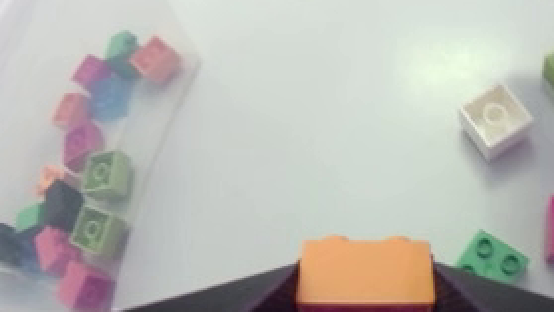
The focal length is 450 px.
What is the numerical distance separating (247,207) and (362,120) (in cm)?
9.3

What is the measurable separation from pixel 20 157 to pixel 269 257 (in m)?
0.158

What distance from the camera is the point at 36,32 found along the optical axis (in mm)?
213

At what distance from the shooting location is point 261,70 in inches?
13.29

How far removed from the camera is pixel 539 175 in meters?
0.223

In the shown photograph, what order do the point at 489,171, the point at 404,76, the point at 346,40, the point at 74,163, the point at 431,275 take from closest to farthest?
the point at 431,275
the point at 489,171
the point at 74,163
the point at 404,76
the point at 346,40

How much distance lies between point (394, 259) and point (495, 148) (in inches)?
6.22

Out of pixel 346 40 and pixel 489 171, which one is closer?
pixel 489 171

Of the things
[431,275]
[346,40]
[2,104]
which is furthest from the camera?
[346,40]

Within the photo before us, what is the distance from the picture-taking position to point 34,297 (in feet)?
0.798

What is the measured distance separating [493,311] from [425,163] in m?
0.204

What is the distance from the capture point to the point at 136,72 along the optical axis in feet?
0.986

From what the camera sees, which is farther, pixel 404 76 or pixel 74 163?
pixel 404 76

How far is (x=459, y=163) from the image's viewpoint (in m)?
0.246

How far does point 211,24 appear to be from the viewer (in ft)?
1.268

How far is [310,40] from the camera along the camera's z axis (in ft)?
1.088

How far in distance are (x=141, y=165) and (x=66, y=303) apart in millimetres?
114

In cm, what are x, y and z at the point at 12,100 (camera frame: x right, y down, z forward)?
(-14.2, -2.8, 20.9)

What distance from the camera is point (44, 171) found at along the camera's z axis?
24.2 centimetres

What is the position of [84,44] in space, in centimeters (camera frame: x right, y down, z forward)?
(-11.9, -6.6, 25.1)

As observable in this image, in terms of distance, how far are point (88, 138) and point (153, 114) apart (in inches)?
2.66

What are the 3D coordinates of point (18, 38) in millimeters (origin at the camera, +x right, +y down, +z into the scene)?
(-136, -58, 200)

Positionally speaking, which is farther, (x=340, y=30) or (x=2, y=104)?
(x=340, y=30)
